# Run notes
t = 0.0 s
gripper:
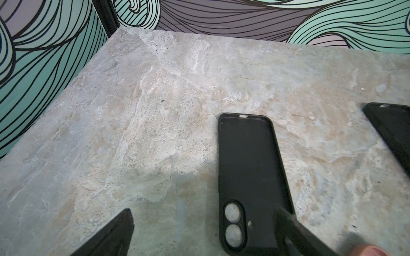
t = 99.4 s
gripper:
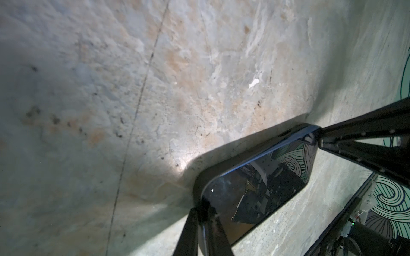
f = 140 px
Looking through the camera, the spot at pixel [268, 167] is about 4.7 inches away.
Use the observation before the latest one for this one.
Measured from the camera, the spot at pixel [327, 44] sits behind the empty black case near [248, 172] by 7.8 inches.
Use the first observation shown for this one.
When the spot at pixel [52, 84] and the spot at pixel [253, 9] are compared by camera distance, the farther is the spot at pixel [253, 9].
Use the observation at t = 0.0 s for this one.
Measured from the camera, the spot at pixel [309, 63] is 11.6 inches away.
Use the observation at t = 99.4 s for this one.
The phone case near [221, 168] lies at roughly 3.9 inches from the camera.
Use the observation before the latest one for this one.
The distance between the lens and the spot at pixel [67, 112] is 8.2 inches.
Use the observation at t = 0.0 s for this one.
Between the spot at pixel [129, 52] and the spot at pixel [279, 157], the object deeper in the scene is the spot at pixel [129, 52].
